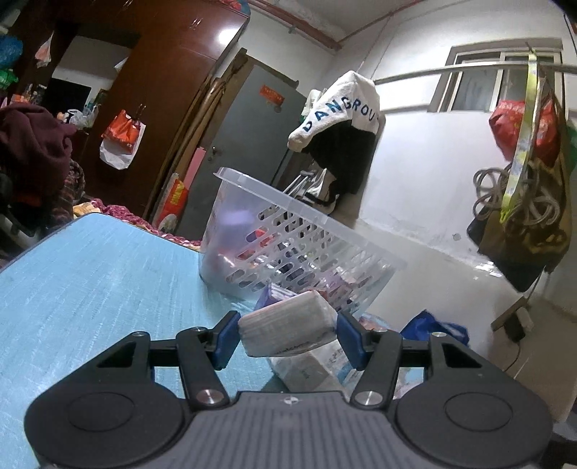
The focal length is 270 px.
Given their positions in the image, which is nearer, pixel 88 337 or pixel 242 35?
pixel 88 337

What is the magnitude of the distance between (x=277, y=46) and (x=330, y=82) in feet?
2.74

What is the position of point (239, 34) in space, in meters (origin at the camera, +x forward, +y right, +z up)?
(2.106, -0.518, 2.371)

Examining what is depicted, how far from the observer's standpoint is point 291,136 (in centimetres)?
124.9

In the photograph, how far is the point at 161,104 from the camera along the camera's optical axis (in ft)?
6.08

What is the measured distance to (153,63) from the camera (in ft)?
5.48

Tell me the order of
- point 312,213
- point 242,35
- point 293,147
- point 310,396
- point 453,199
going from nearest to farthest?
point 310,396 → point 312,213 → point 453,199 → point 293,147 → point 242,35

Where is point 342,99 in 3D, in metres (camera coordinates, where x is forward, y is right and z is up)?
(1.192, 0.278, 0.803)

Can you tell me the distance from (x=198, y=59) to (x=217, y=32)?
0.34 m

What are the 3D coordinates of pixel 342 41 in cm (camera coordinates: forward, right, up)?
(243.8, 65.4, 260.3)

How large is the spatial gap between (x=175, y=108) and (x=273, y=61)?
4.572 feet

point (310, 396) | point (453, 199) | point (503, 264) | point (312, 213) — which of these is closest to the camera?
point (310, 396)

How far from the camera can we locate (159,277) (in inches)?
10.14

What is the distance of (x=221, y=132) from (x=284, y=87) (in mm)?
849

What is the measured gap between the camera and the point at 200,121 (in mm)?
2357

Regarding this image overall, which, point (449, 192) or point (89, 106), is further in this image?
point (89, 106)

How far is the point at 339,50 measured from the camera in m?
2.53

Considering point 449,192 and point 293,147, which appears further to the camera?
point 293,147

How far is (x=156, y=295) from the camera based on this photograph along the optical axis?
0.740ft

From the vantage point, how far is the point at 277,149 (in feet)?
8.92

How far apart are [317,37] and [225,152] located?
1872 mm

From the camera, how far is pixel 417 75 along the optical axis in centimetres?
105.6

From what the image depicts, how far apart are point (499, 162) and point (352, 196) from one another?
88.1 centimetres
